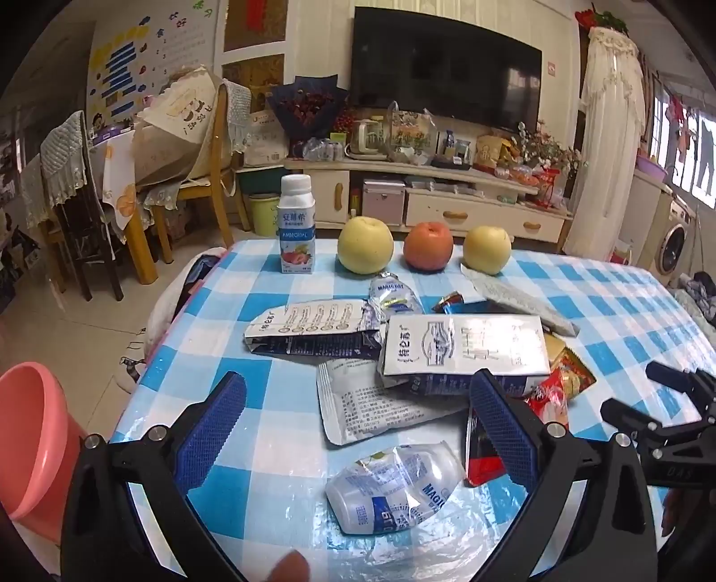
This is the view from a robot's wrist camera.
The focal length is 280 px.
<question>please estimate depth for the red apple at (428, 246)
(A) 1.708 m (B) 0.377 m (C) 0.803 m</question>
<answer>(B) 0.377 m</answer>
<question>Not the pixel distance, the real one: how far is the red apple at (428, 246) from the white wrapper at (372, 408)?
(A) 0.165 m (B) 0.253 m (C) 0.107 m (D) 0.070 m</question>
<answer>(B) 0.253 m</answer>
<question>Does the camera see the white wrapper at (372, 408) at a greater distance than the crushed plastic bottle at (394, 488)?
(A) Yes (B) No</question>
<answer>(A) Yes</answer>
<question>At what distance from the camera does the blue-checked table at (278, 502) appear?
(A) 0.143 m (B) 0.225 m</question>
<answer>(A) 0.143 m</answer>
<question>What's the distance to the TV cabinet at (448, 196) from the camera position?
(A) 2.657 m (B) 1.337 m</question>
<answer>(B) 1.337 m</answer>
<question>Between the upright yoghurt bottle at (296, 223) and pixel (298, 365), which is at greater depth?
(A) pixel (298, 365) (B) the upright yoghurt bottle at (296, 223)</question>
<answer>(B) the upright yoghurt bottle at (296, 223)</answer>
